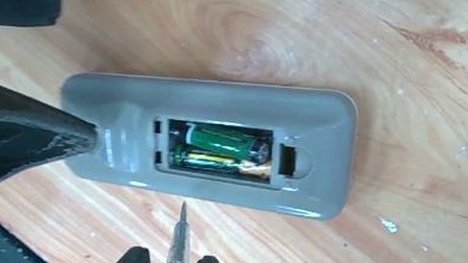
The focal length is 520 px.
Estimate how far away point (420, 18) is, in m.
0.177
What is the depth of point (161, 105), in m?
0.208
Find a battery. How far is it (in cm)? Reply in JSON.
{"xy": [228, 142], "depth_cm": 20.1}
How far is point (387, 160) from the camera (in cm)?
19.6
